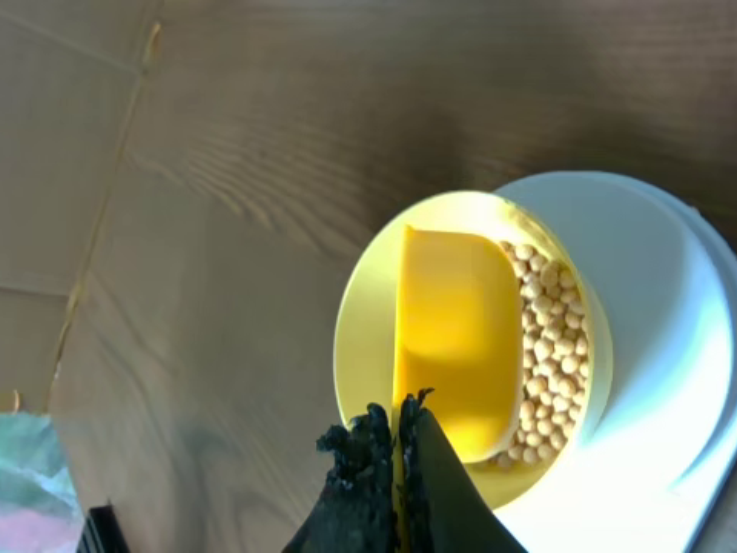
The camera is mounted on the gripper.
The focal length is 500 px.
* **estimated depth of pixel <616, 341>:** 18.1 cm
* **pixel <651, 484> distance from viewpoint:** 16.9 cm
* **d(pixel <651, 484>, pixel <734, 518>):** 4.1 cm
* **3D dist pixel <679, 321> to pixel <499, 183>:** 13.4 cm
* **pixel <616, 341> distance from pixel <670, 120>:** 11.1 cm
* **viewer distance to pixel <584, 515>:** 19.2 cm
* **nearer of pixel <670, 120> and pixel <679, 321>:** pixel <679, 321>
